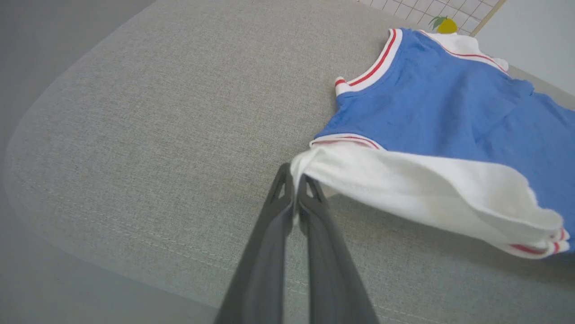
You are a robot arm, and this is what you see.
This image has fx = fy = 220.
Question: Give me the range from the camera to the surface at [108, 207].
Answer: 17.3 cm

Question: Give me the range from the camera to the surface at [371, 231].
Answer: 18.5 cm

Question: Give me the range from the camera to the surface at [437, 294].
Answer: 17.2 cm

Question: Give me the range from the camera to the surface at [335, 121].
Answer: 21.7 cm

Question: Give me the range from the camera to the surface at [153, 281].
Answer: 16.3 cm

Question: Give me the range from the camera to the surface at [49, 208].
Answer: 16.6 cm

